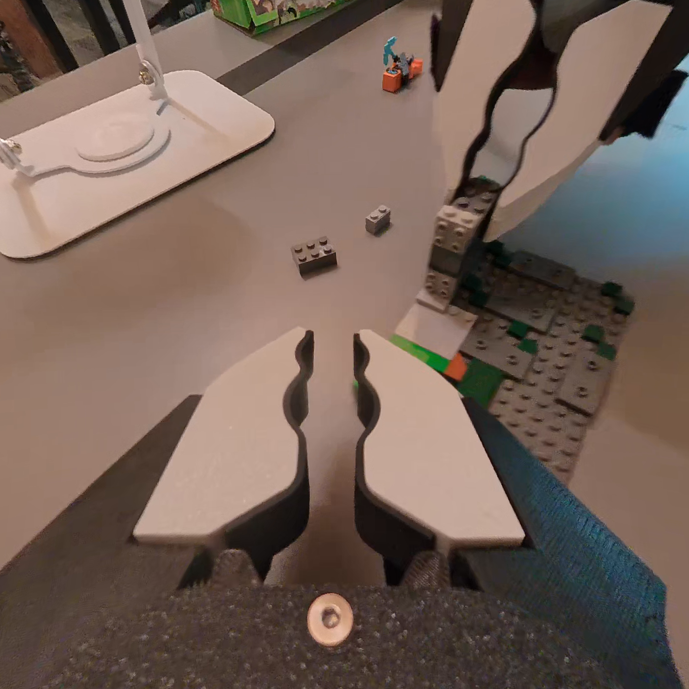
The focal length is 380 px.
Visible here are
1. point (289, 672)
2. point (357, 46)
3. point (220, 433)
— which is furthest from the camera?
point (357, 46)

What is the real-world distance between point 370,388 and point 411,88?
34.6cm

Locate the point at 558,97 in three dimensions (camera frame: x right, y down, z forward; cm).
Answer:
(8.4, -9.7, 15.4)

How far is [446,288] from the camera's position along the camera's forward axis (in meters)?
0.196

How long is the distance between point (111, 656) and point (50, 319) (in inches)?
9.40

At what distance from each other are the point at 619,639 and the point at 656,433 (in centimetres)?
15.6

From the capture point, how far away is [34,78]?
198.2cm

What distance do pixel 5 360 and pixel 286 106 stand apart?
0.291 meters

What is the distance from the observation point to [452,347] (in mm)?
191

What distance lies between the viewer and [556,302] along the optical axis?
0.203 m

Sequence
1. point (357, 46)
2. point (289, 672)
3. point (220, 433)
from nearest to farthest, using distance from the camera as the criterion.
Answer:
point (289, 672) < point (220, 433) < point (357, 46)

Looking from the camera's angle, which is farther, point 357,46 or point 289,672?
point 357,46

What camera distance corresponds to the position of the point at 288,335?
11.9 cm

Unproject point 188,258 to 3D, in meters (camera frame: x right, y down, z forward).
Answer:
(-0.101, -0.055, 0.245)

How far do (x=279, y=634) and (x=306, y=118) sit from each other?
1.196 feet

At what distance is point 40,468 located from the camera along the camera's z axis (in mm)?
173

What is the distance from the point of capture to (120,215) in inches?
10.57

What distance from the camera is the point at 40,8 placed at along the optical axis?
4.358ft

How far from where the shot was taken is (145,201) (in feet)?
0.895

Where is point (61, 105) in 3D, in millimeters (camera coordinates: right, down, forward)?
(-269, -227, 363)

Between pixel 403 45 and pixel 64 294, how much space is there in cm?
39.0

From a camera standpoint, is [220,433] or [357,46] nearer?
[220,433]
